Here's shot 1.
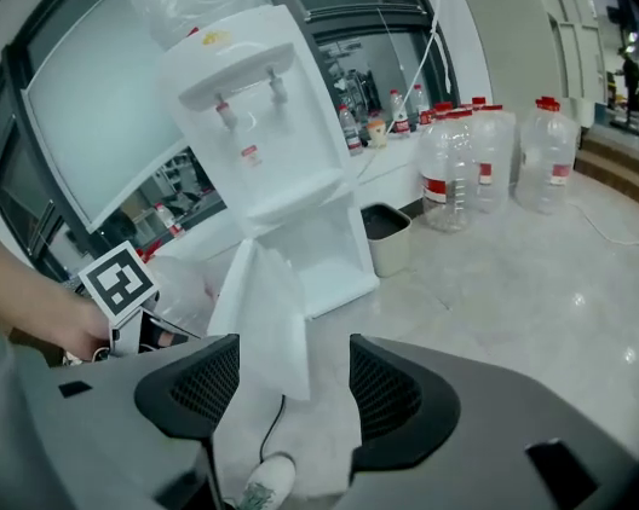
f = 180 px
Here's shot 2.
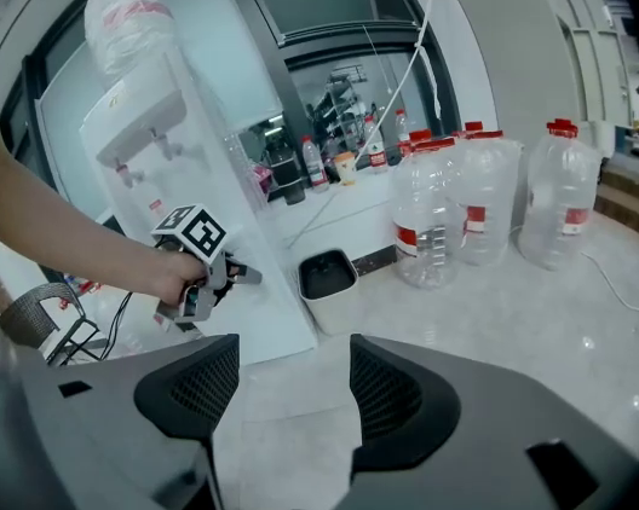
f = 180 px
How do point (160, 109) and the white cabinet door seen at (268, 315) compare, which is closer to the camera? point (160, 109)
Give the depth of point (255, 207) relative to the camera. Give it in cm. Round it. 38 cm
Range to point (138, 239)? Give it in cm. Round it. 29 cm
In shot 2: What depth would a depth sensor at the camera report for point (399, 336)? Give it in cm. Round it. 53 cm
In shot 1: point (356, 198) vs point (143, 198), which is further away point (143, 198)
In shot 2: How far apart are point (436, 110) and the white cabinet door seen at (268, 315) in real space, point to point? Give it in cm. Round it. 95 cm
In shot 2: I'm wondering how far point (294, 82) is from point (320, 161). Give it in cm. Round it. 41 cm
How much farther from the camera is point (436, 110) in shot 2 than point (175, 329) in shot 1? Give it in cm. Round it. 37 cm
